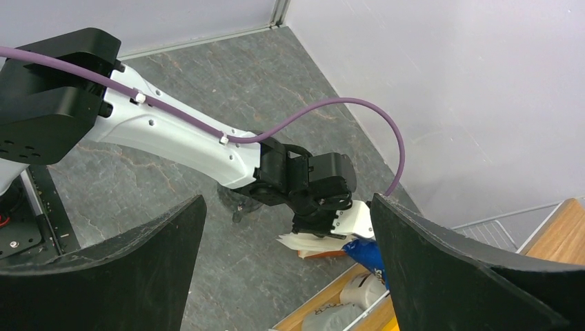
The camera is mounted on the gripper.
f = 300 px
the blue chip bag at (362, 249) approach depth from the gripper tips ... 10.8 cm
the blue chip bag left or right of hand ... right
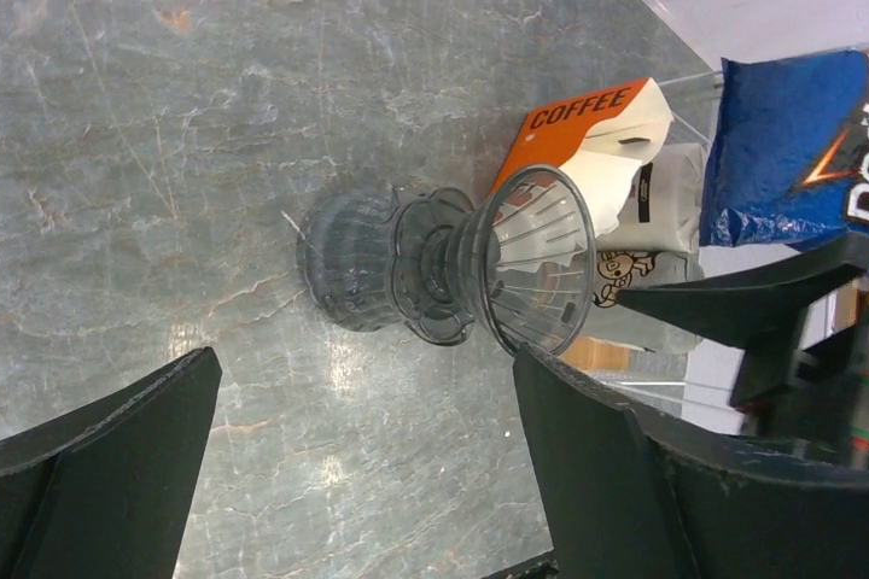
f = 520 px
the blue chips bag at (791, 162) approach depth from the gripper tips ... 23.3 cm
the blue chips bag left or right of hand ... right
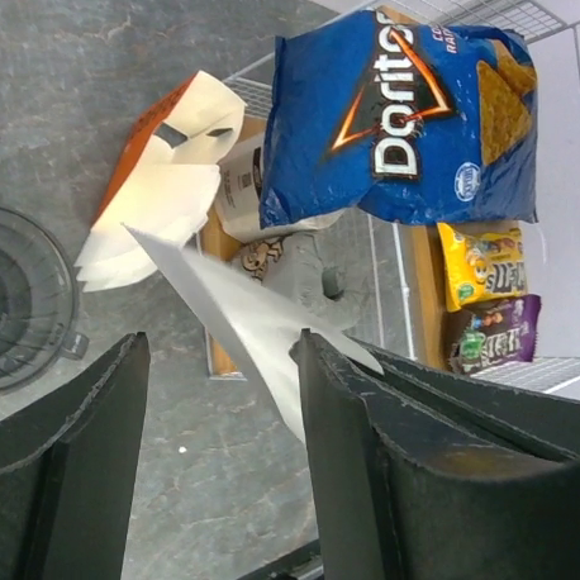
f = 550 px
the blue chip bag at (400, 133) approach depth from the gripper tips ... 24.7 cm
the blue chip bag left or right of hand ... right
